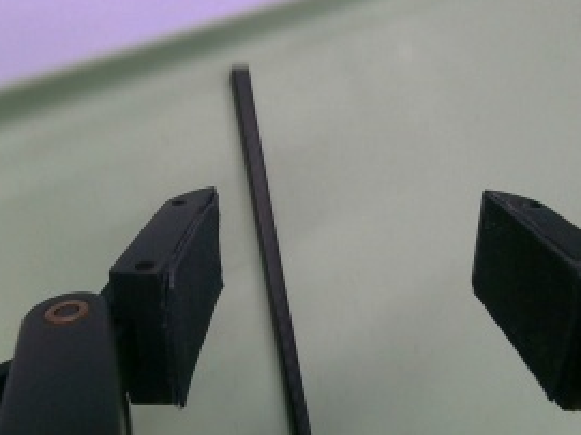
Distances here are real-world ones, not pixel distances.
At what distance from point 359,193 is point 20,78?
11.7cm

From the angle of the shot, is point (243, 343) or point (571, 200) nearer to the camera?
point (243, 343)

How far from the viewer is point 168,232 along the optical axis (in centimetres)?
8.4

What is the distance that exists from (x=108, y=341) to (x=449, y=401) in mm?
130

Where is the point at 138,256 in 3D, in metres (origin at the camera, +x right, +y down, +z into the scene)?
(-0.025, 0.006, 0.076)

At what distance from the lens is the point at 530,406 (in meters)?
0.167

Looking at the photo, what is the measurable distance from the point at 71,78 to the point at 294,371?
0.366 ft

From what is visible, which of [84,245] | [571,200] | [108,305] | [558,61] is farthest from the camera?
[558,61]

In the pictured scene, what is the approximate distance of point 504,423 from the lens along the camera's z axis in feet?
0.528

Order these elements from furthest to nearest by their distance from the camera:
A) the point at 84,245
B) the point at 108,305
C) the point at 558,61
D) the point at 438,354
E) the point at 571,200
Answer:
the point at 558,61, the point at 571,200, the point at 438,354, the point at 84,245, the point at 108,305

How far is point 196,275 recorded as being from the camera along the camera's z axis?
3.36 inches

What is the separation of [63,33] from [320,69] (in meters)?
0.090

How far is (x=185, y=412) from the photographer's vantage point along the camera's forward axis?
13.0 centimetres

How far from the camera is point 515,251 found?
0.087m

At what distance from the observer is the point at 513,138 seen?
0.204 meters

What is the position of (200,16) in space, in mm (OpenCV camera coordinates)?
(-33, -75, 174)

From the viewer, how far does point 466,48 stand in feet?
0.690

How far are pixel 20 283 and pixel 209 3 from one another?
0.390 ft

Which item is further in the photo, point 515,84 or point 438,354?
point 515,84

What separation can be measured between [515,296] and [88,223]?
0.113 metres

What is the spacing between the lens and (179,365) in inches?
2.99

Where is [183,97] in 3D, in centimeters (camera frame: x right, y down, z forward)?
(-3.6, -4.0, 15.7)

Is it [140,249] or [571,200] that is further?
[571,200]
